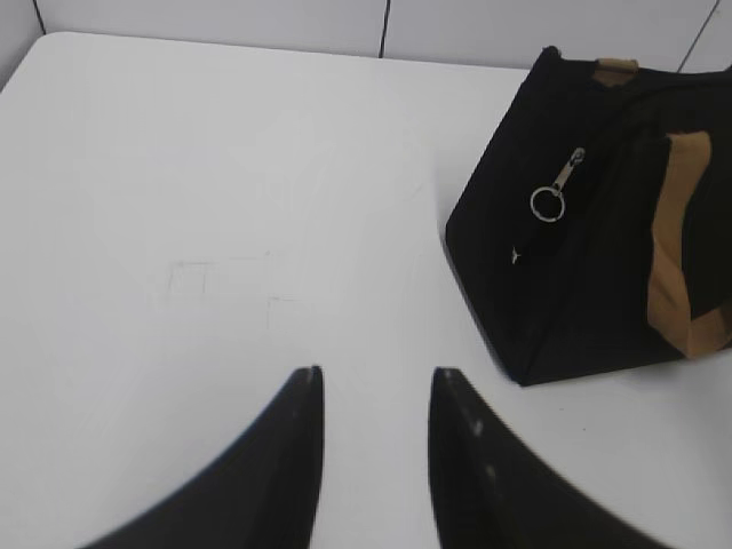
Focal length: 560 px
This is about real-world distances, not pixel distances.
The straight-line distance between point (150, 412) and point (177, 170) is 10 in.
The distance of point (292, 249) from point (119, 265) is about 5 in.
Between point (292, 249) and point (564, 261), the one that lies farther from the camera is point (292, 249).
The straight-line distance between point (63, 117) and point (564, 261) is 21 in.
